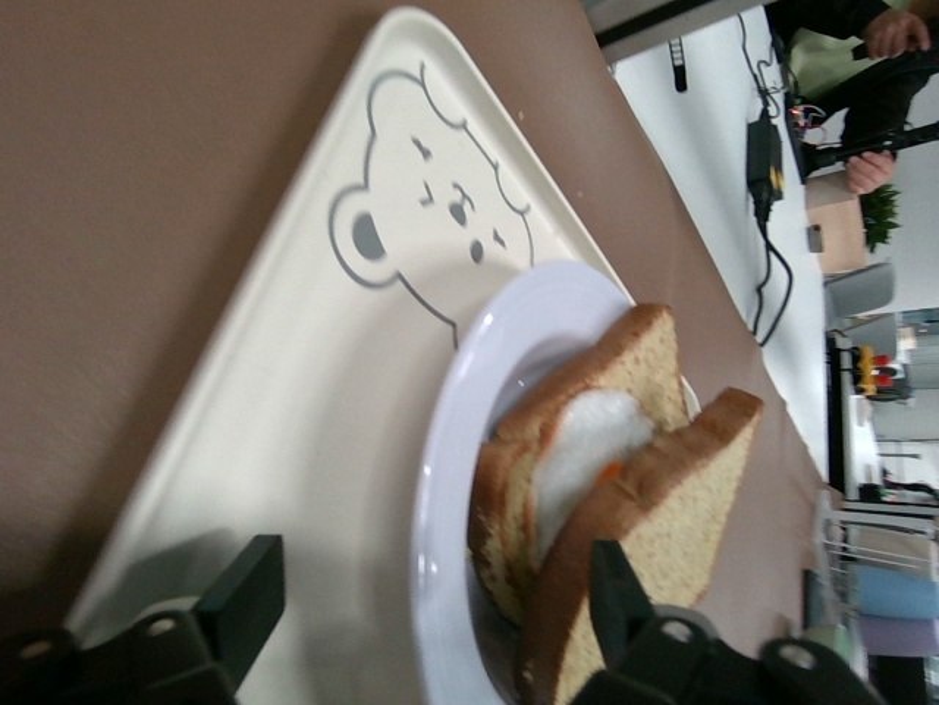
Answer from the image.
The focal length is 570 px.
Input: I need to know whether the slice seen at (666, 505) is less than 22 cm from the hand's fingertips.
Output: yes
Input: How much reach is still needed along the approach axis to get level with the plate seen at (559, 307)?
Output: 8.6 cm
Input: What lateral offset do the fingertips have to make up to be aligned with the plate seen at (559, 307)?
Output: right 4.7 cm
